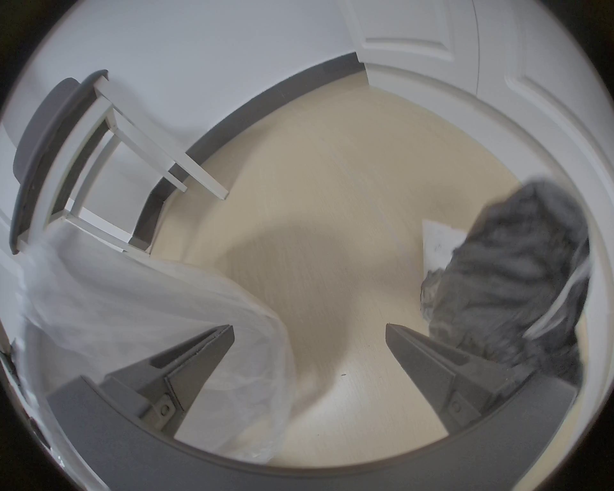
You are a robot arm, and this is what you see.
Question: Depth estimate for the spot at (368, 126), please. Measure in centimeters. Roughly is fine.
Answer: Somewhere near 31 cm.

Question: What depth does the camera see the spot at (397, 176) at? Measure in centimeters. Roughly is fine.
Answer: 23 cm, roughly.

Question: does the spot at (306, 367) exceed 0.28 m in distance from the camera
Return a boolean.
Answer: false

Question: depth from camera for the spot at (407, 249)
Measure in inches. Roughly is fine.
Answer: Maybe 7 in.

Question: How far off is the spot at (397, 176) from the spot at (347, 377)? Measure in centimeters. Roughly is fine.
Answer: 29 cm

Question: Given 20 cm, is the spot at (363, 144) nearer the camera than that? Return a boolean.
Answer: false

